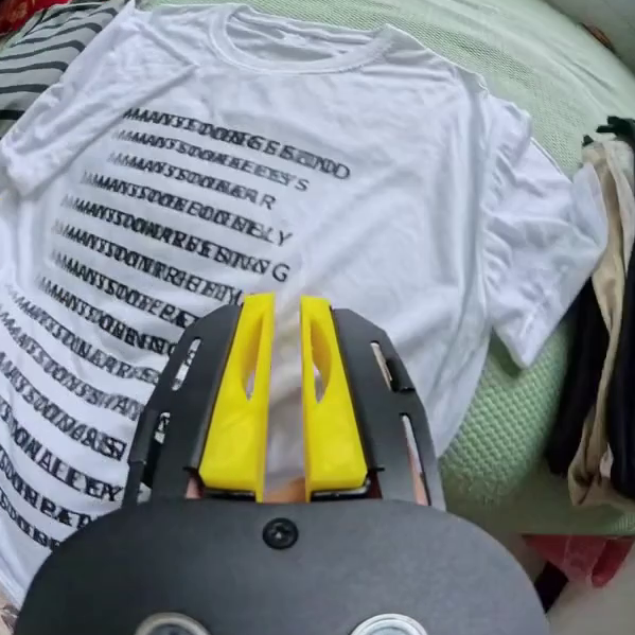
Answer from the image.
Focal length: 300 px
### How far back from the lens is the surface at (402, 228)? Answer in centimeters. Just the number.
22.0

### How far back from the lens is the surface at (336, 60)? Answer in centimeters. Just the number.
24.5

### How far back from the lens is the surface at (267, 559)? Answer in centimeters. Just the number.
4.1

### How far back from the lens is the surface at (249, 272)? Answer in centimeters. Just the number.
19.9

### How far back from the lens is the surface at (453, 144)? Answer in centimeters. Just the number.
24.0

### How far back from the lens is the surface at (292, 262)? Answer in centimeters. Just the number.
20.4

